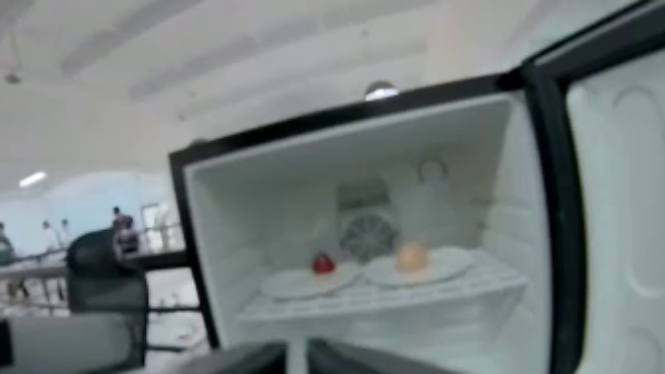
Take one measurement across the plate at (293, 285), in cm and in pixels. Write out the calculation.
Real size: about 13.8 cm
Edges: (262, 289), (356, 275)
Size in pixels = sqrt((356 - 262)^2 + (289 - 275)^2) = 95 px
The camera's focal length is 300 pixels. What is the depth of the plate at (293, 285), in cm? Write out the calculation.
Depth = focal length * real size / size in pixels = 300 * 13.8 / 95 = 43.6 cm
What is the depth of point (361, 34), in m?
3.633
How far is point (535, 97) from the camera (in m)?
0.208
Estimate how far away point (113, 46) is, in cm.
331.6
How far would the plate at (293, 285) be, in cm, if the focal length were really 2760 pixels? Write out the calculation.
Depth = focal length * real size / size in pixels = 2760 * 13.8 / 95 = 400.9 cm
